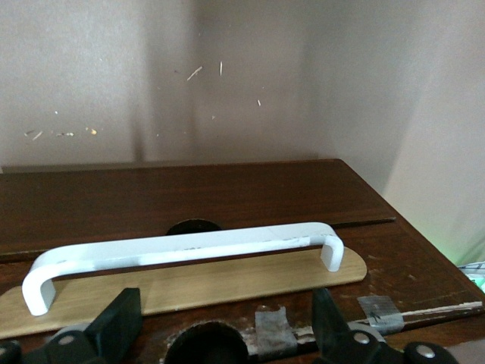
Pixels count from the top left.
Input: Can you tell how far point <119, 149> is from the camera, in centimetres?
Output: 26.9 cm
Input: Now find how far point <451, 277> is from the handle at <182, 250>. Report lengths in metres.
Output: 0.167 m
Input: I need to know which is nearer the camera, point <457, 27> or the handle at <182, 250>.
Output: the handle at <182, 250>
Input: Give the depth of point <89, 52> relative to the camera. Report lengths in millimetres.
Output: 224 mm
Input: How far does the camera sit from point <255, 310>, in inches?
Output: 6.1 in
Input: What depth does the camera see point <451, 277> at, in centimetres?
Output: 18.3 cm
